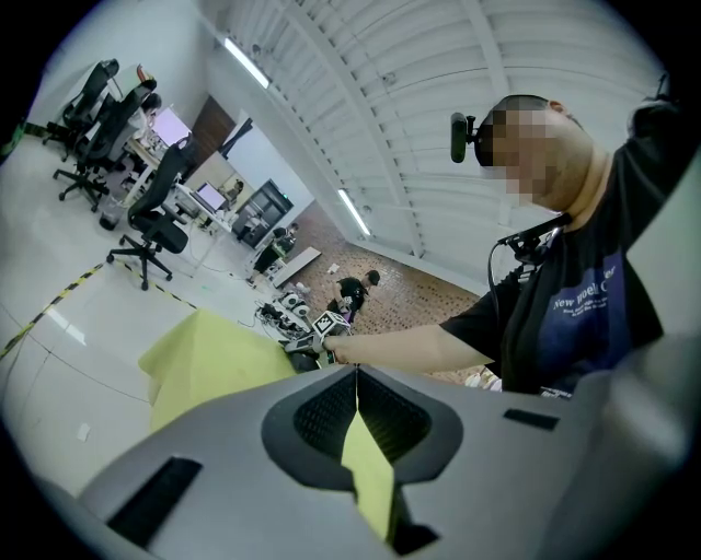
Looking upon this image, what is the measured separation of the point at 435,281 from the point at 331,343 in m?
2.966

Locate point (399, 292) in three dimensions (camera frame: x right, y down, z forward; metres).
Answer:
(0.872, 0.225, 3.208)

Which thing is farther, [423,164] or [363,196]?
[363,196]

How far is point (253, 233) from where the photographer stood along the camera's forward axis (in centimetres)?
696.7

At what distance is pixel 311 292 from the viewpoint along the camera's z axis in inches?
175.07

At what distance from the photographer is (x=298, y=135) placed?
2394 millimetres

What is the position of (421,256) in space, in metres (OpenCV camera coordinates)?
(1.430, -0.537, 3.432)

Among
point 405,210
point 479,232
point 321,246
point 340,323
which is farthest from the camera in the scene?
point 321,246

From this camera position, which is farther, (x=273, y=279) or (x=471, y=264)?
(x=273, y=279)

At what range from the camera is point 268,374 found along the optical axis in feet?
1.111

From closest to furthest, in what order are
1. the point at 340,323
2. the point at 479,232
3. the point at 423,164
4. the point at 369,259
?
the point at 340,323
the point at 423,164
the point at 479,232
the point at 369,259

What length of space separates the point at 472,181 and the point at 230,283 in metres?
3.669

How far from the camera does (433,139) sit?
1.400 meters

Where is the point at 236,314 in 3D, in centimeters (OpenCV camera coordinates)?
(-147.3, 41.3, 178.4)

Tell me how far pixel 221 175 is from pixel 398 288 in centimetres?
574.1

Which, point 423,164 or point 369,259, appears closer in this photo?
point 423,164

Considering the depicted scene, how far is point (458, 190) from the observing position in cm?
173.9

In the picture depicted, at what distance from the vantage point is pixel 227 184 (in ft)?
12.396

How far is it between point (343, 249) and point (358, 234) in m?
0.636

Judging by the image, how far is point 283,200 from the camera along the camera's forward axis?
7536 millimetres

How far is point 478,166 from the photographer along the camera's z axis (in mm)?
1310

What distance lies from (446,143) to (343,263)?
3534 millimetres

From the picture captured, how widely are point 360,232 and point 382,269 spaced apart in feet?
4.906
